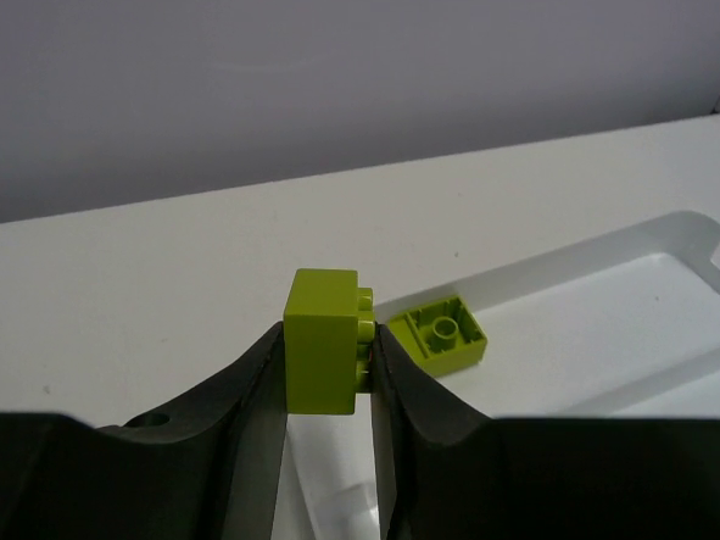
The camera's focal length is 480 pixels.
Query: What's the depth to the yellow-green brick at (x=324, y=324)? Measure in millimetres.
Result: 123 mm
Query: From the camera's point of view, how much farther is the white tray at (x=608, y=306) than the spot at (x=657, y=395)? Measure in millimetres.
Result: 38 mm
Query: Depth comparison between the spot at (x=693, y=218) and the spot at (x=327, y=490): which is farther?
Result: The spot at (x=693, y=218)
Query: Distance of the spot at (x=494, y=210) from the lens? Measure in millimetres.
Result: 341 mm
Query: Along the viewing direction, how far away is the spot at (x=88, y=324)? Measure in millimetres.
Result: 283 mm
